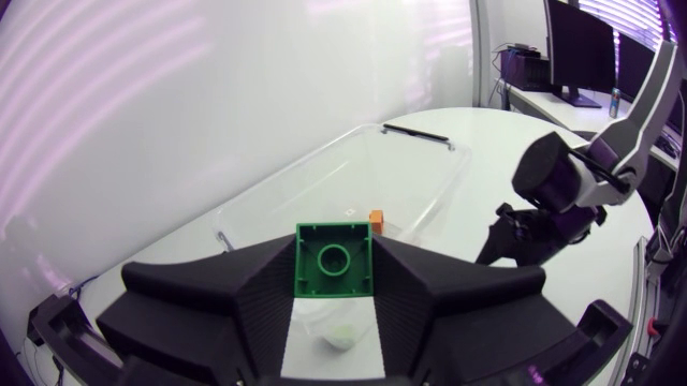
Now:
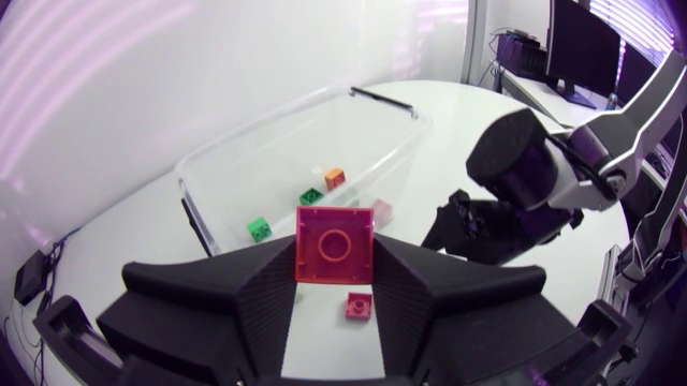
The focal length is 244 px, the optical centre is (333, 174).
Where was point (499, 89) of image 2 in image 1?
[507, 106]
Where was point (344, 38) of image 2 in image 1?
[358, 74]
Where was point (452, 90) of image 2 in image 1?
[467, 115]
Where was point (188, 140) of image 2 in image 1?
[210, 187]
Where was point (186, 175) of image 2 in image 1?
[224, 225]
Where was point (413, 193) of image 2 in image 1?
[451, 224]
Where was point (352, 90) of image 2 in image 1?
[384, 127]
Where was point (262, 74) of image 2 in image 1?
[282, 116]
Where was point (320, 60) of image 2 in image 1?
[337, 99]
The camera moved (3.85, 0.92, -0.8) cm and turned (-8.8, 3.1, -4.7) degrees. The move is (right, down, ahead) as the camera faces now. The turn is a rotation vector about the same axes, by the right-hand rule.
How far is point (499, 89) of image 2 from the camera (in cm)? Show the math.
In image 1: (507, 106)
Lens distortion: too large to triangulate
Depth ≈ 116.2 cm
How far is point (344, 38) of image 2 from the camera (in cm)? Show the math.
In image 1: (358, 74)
Lens distortion: too large to triangulate
Depth ≈ 67.7 cm
